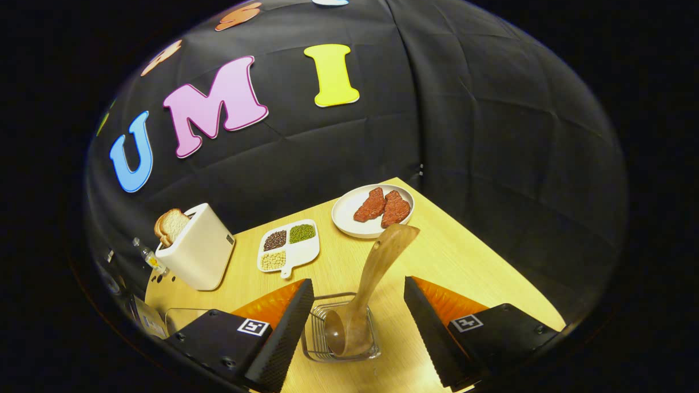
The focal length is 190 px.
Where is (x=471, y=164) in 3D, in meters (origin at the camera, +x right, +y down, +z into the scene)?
(0.508, -0.157, 0.636)

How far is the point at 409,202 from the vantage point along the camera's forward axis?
41.9 cm

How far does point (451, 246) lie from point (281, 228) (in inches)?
16.22

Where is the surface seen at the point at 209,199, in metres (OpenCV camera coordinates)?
(-0.494, 0.006, 0.510)

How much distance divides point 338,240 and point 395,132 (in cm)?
58.2

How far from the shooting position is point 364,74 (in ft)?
1.814

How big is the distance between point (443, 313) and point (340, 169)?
65.7cm

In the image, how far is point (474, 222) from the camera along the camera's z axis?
73.5 cm

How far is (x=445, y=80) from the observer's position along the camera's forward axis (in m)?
0.526

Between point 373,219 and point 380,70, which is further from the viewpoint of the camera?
point 380,70

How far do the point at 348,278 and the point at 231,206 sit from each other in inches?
20.16

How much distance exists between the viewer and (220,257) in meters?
0.360

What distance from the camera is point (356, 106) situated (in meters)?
0.607

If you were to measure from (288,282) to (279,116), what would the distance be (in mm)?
537

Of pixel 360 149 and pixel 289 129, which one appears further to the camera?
pixel 360 149

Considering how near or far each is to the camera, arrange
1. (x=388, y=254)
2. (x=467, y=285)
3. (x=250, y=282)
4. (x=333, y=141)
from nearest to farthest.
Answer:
1. (x=388, y=254)
2. (x=467, y=285)
3. (x=250, y=282)
4. (x=333, y=141)

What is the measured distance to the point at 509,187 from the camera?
1.716 feet

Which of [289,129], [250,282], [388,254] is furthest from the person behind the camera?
[289,129]

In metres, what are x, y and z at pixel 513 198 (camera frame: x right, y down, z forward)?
(0.661, 0.000, 0.518)

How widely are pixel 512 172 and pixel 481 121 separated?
0.253m

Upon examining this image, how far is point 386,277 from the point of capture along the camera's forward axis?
0.284 m

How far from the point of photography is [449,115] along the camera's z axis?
60.7 cm

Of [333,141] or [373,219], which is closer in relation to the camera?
[373,219]
